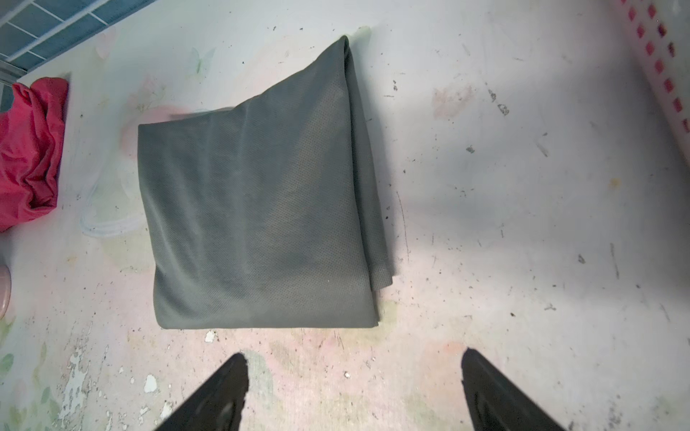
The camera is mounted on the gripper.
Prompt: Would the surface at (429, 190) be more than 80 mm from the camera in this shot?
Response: yes

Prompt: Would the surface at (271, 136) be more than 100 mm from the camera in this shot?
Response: yes

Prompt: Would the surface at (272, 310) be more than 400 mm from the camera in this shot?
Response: no

